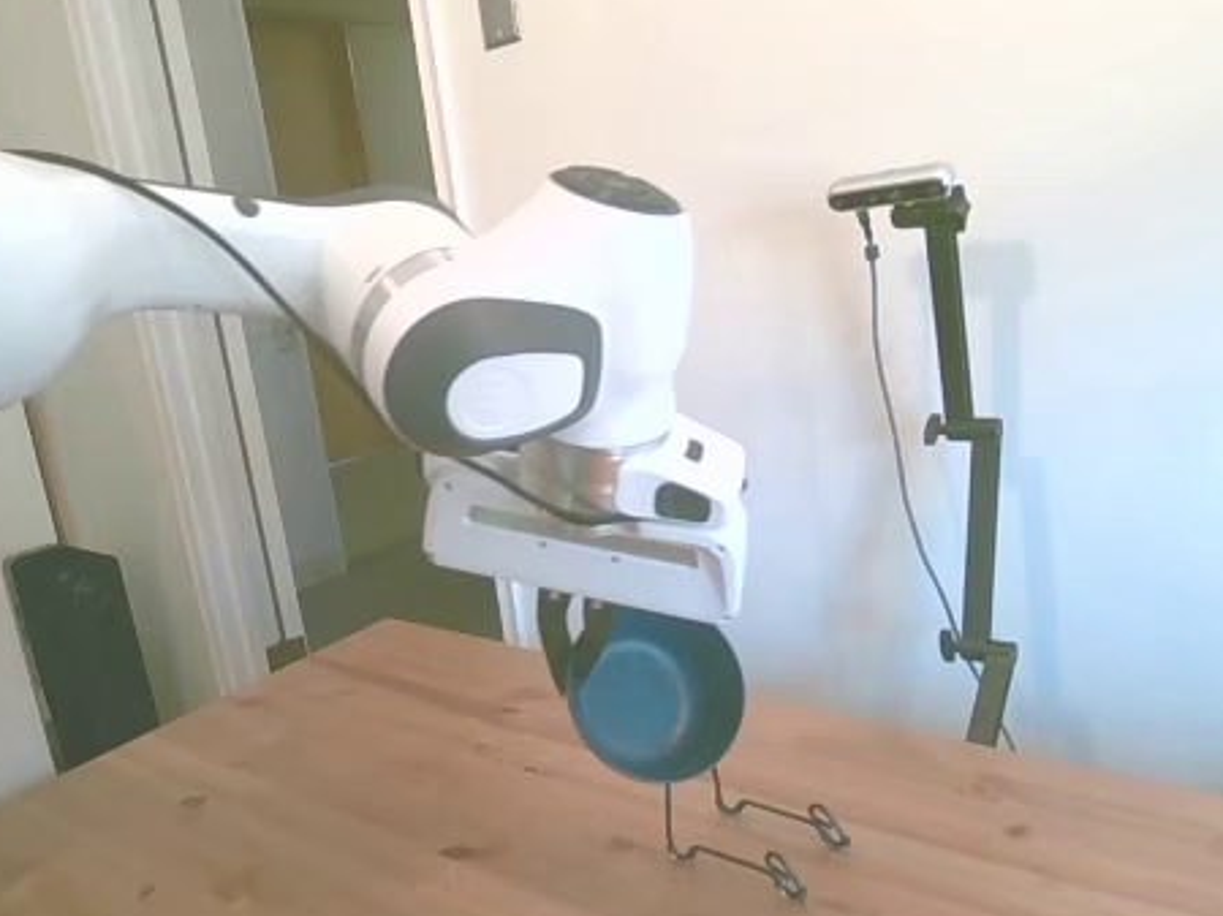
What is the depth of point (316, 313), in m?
0.582
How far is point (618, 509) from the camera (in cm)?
59.2
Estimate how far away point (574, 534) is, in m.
0.639
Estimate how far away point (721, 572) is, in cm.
61.8
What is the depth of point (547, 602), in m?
0.680
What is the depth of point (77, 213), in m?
0.432
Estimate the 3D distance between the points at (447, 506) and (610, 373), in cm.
15.8
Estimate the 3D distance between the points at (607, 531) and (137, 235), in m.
0.299
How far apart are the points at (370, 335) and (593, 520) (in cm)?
17.5
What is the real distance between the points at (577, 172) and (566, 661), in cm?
31.9
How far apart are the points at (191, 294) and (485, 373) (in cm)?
16.3
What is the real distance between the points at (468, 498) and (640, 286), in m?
0.184
